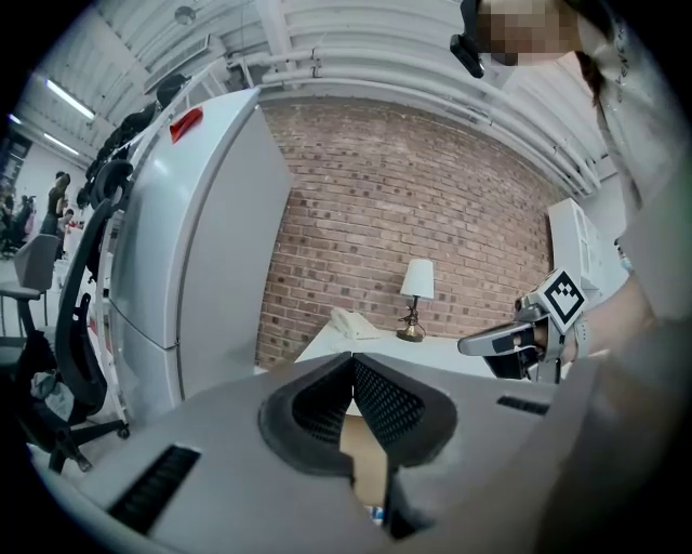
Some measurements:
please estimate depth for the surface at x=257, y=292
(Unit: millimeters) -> That's 733 mm.
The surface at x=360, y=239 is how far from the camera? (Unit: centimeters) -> The surface at x=360, y=239 sits about 88.3 cm away.
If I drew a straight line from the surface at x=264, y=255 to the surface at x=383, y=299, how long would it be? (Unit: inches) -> 25.3 in
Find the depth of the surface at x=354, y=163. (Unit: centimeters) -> That's 92.3 cm.
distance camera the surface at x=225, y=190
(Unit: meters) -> Approximately 0.402 m.
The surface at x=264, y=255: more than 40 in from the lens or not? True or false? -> False
